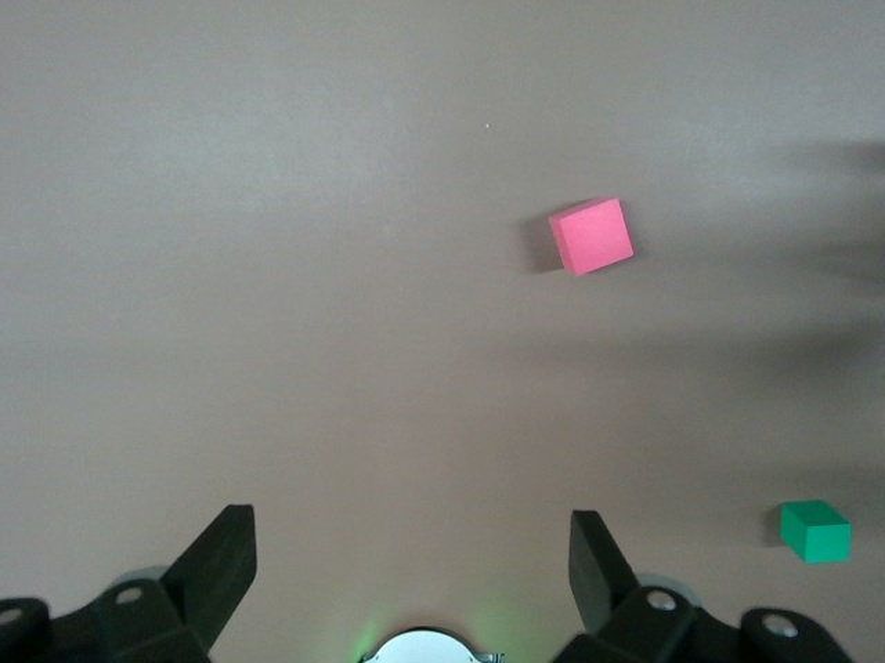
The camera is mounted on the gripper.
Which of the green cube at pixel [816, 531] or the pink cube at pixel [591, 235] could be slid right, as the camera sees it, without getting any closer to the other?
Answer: the green cube
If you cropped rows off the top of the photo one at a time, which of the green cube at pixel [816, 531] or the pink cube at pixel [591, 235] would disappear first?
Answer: the pink cube
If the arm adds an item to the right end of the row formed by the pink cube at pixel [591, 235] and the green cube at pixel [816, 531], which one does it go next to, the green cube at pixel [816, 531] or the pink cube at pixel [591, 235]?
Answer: the green cube
